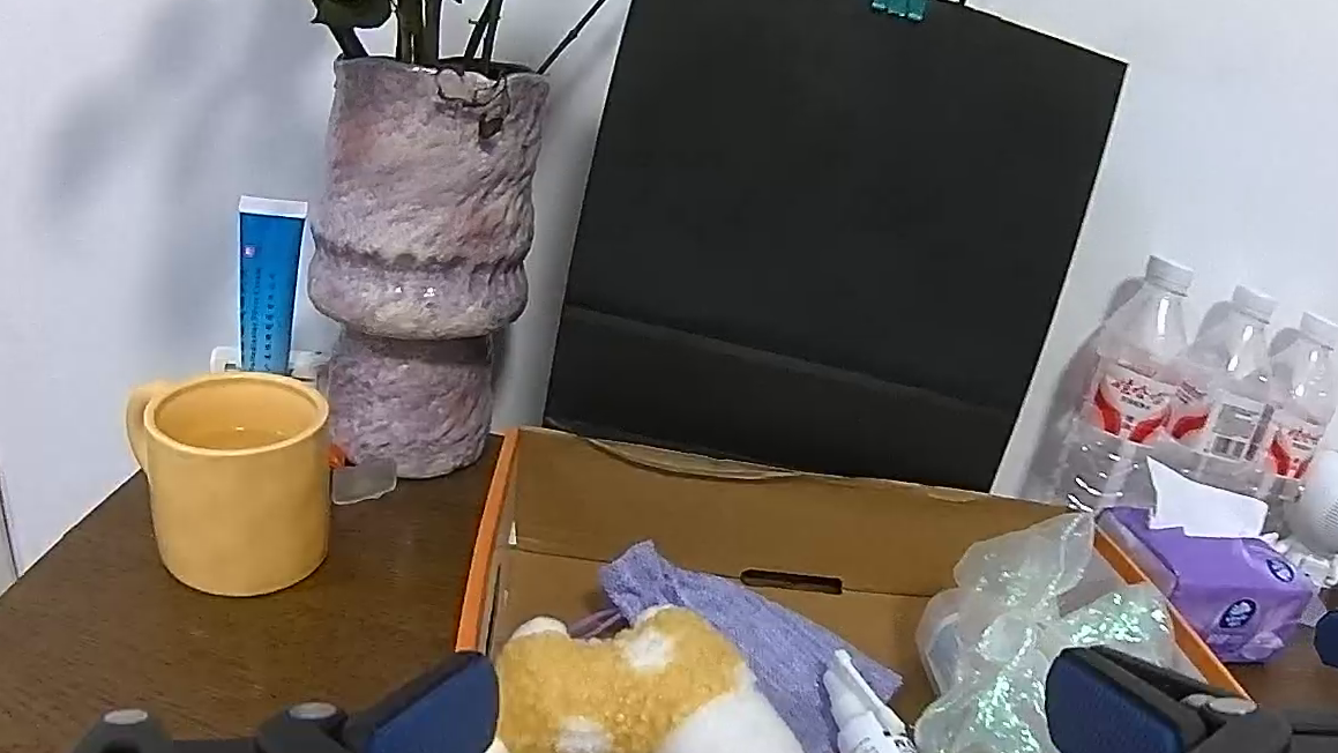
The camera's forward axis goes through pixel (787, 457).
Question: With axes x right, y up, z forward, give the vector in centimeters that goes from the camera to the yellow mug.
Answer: (-23.8, -1.6, 32.8)

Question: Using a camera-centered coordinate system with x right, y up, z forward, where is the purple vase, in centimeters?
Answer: (-18.5, 9.4, 42.7)

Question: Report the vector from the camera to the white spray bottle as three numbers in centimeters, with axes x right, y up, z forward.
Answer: (4.2, -12.0, 33.9)

